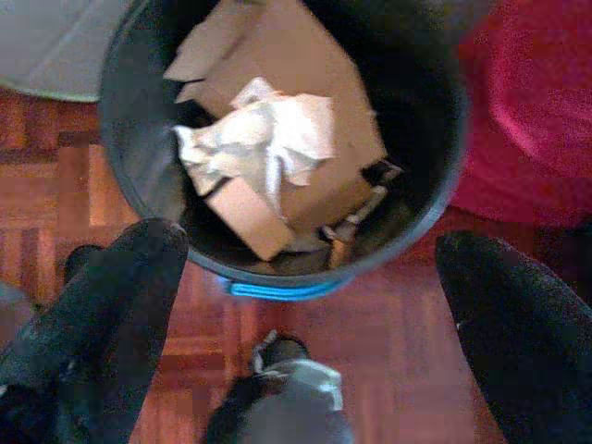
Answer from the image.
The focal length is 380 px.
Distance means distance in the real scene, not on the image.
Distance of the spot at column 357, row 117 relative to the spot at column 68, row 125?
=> 18.8 in
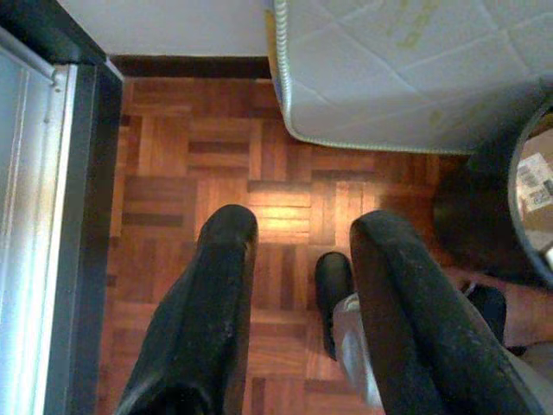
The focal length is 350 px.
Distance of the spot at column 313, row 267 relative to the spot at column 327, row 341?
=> 5.3 in
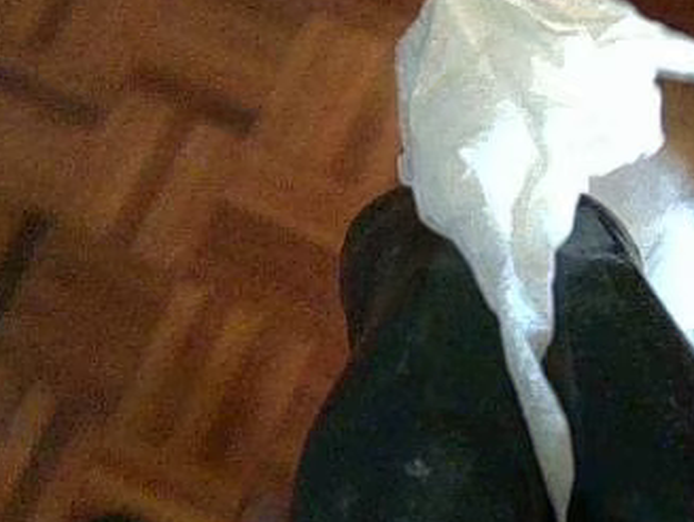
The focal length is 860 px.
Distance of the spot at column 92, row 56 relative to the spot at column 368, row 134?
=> 10.1 in
